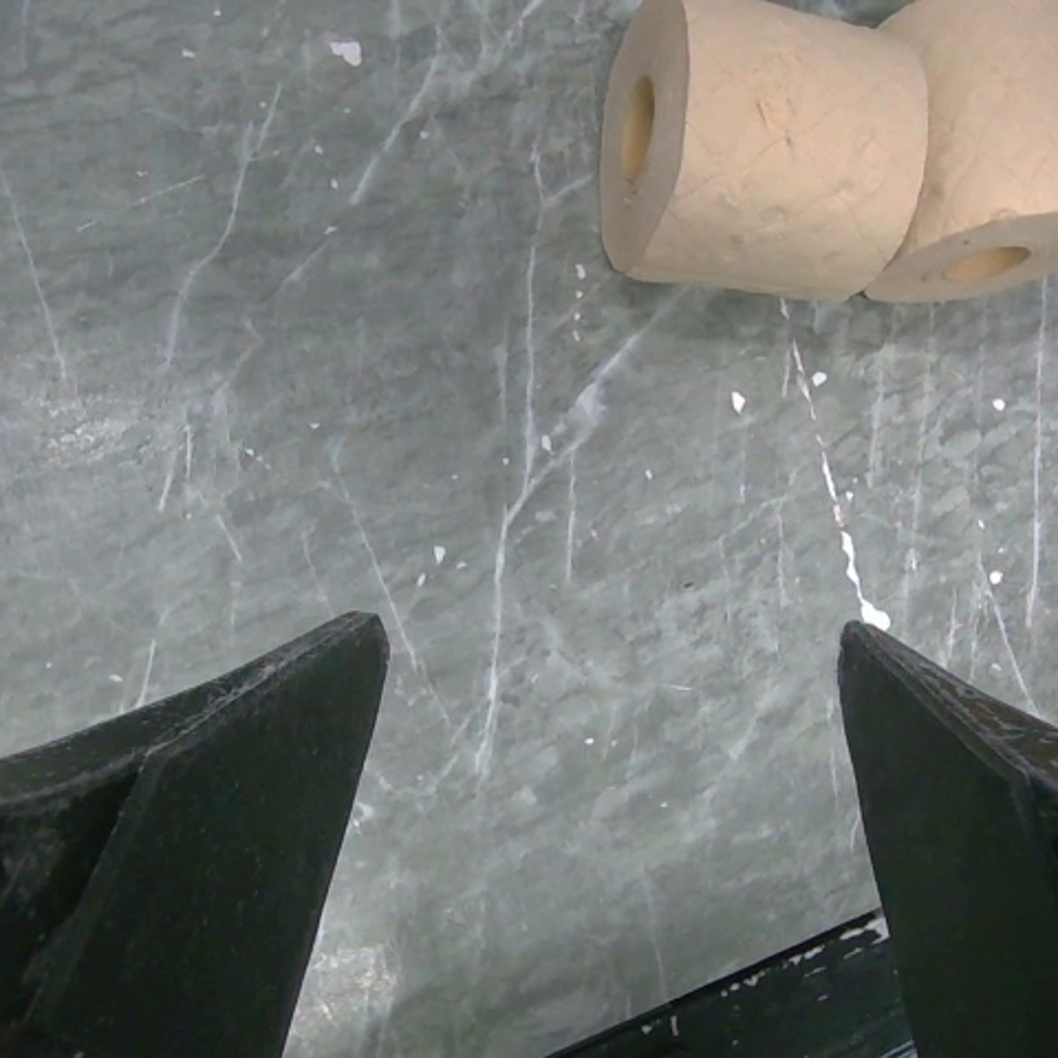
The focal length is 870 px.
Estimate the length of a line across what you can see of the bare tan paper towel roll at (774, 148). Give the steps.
True size ≈ 14.1 cm
Endpoints: (604, 129), (922, 165)
Apparent size = √((922 - 604)² + (165 - 129)²) = 320 px
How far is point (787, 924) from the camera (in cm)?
39.1
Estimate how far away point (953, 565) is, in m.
0.445
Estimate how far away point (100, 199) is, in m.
0.331
